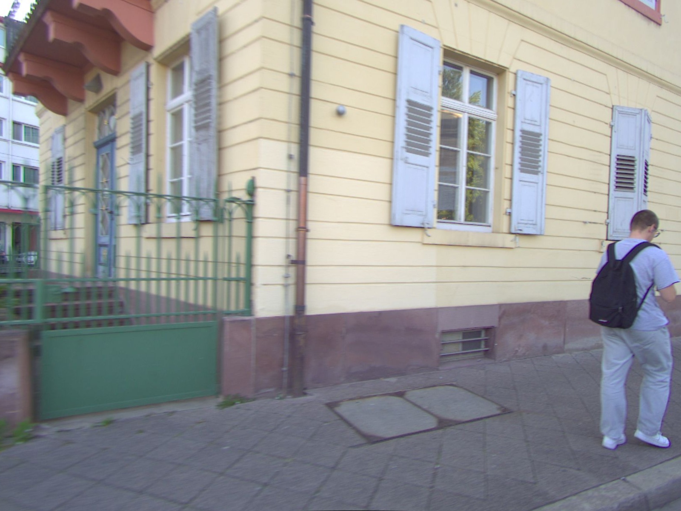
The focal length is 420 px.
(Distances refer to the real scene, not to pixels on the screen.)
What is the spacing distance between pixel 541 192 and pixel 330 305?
11.2 ft

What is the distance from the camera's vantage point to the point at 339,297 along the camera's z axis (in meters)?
4.27

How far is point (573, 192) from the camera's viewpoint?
6.07 m

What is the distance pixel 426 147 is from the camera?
4.58 m

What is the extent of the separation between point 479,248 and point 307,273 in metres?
2.38

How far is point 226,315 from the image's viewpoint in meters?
3.83

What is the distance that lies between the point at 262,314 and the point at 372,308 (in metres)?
1.19

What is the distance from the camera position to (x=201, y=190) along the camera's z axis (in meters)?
4.36

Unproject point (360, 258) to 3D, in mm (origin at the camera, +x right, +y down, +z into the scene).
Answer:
(208, 31, 4373)

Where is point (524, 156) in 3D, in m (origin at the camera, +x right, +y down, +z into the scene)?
(2.43, -1.25, 5.44)

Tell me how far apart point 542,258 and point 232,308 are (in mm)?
4322

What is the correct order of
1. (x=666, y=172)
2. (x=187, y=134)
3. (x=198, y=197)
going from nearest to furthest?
(x=198, y=197)
(x=187, y=134)
(x=666, y=172)

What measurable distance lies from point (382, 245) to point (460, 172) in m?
1.54

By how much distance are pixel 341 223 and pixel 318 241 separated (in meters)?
0.31

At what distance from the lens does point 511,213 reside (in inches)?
211

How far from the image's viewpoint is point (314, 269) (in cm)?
414

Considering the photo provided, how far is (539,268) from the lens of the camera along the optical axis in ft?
18.9

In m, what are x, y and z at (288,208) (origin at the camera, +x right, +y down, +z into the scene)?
(-0.49, -0.43, 3.99)

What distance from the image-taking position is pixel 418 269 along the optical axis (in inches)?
187

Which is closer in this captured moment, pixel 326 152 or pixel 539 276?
pixel 326 152

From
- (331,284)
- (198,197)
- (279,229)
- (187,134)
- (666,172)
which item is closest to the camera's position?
(198,197)

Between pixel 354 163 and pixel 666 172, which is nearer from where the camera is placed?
pixel 354 163

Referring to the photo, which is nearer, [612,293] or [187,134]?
[612,293]
